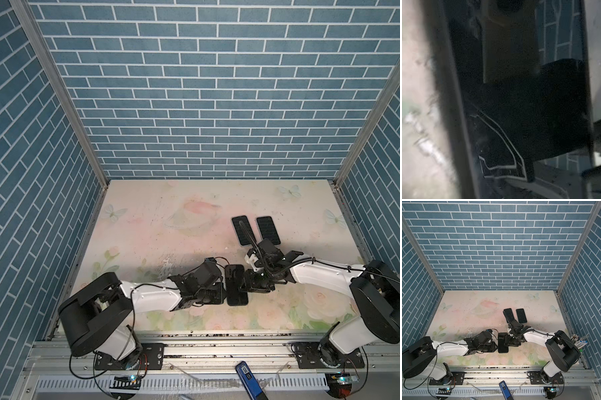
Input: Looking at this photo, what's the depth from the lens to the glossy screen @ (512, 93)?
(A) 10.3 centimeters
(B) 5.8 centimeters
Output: A
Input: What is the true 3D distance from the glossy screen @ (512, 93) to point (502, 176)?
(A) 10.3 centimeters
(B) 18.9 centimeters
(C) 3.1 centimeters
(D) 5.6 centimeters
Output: C
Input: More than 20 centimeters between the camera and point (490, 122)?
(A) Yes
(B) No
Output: B
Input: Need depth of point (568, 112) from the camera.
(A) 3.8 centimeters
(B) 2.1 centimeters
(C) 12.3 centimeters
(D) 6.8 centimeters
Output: C
